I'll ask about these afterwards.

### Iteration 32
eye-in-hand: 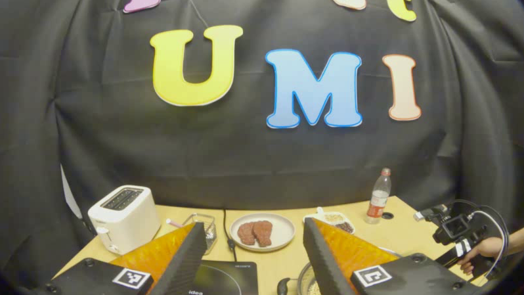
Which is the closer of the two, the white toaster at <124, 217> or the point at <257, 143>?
white toaster at <124, 217>
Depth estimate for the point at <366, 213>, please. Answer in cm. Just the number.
71.0

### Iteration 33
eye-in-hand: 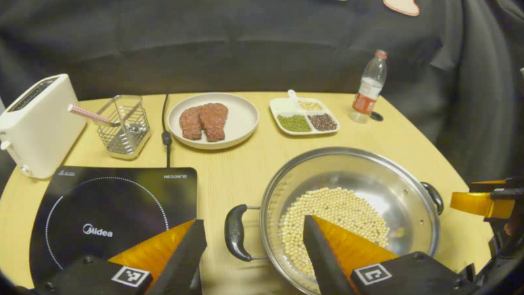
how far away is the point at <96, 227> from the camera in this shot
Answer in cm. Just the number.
19.8
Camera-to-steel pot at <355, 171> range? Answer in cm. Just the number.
32.7
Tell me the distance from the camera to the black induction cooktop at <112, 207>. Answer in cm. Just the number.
22.9
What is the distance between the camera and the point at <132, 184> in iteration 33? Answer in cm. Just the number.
27.0
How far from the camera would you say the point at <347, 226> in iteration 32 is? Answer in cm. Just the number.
62.3
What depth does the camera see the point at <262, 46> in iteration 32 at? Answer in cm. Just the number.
65.4
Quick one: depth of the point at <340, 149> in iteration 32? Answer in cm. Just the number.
78.3
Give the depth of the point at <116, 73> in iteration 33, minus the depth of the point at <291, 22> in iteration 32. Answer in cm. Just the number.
-17.0
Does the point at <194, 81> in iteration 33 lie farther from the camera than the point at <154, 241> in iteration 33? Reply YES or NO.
YES
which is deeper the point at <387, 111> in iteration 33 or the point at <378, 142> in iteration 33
point at <387, 111> in iteration 33
